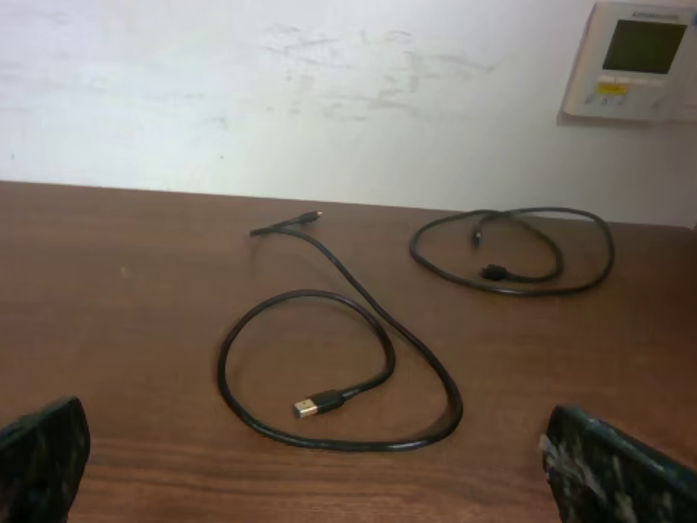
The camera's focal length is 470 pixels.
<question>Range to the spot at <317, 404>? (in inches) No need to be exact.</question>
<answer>The spot at <317, 404> appears at a camera distance of 13 in.</answer>
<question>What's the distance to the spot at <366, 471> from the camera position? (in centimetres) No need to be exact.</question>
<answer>Along the camera's viewing axis, the spot at <366, 471> is 29 cm out.</answer>
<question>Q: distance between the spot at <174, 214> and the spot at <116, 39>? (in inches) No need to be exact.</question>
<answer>The distance from the spot at <174, 214> to the spot at <116, 39> is 8 in.</answer>
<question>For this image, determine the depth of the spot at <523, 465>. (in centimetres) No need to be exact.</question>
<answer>The distance between the lens and the spot at <523, 465> is 30 cm.</answer>
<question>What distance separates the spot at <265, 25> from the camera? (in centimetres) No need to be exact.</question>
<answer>Along the camera's viewing axis, the spot at <265, 25> is 52 cm out.</answer>
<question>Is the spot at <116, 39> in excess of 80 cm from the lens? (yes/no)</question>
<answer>No.</answer>
